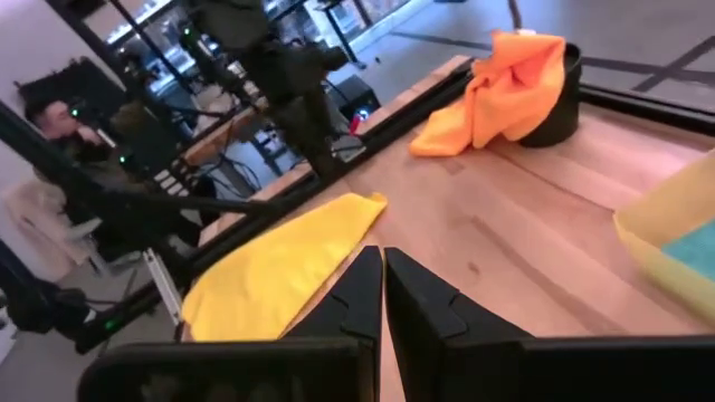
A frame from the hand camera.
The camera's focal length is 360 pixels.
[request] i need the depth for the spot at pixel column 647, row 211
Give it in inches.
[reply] Around 11.7 in.
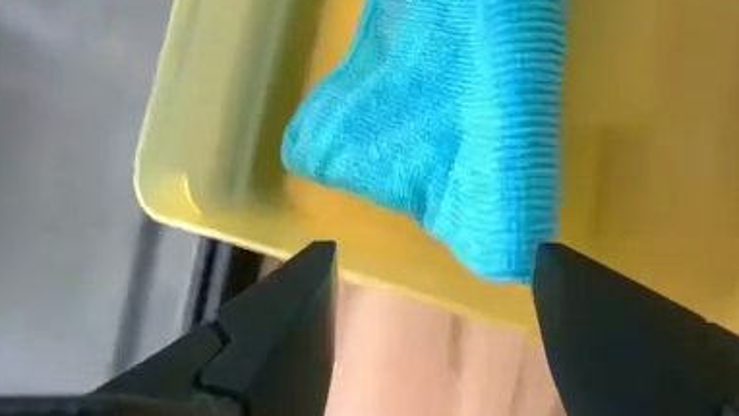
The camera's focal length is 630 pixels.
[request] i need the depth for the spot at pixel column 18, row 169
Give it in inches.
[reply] Around 76.6 in.
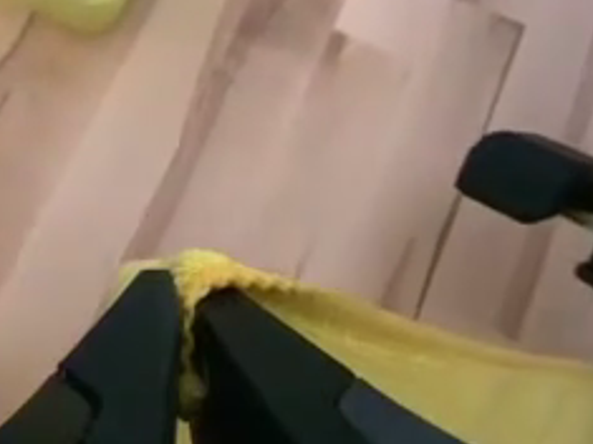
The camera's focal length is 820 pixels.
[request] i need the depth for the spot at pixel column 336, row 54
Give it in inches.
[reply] Around 16.6 in.
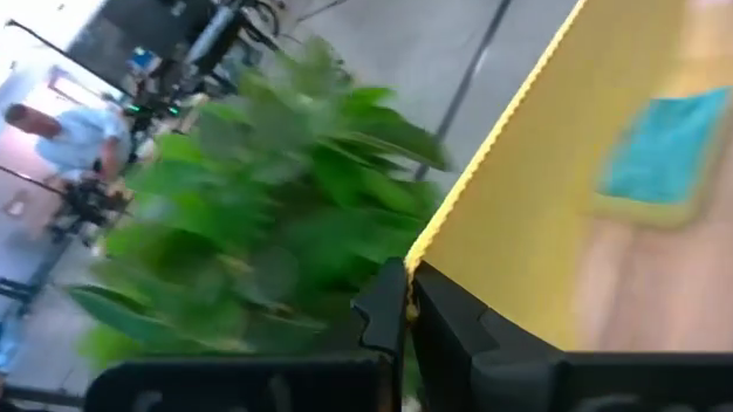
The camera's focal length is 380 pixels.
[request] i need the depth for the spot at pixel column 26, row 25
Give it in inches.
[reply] Around 102.8 in.
